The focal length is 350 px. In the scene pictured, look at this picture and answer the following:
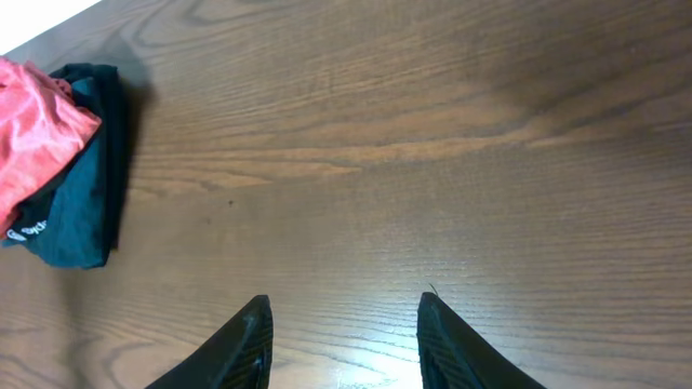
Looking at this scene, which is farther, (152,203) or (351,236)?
(152,203)

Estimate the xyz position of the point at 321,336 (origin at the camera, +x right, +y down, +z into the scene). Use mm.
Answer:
(-20, 134, 325)

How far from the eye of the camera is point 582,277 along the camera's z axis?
24.3 centimetres

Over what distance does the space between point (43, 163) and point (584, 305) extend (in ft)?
1.83

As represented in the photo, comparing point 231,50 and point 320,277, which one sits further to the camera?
point 231,50

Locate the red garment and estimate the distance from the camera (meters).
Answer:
[31, 123], 0.406 meters

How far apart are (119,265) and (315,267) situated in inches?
12.08

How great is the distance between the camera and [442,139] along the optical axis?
29.9 cm

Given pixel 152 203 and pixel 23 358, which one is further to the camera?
pixel 23 358

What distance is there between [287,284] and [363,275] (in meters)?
0.08

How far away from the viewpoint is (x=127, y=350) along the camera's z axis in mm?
442

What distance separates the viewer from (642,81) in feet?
0.80

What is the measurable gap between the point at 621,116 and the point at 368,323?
25.0cm

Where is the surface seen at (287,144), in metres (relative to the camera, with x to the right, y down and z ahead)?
(-0.059, -0.051, 0.372)

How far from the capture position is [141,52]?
512 millimetres

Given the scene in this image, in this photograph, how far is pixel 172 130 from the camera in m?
0.46

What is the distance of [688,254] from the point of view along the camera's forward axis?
8.68 inches

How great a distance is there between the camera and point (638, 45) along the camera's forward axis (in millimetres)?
246
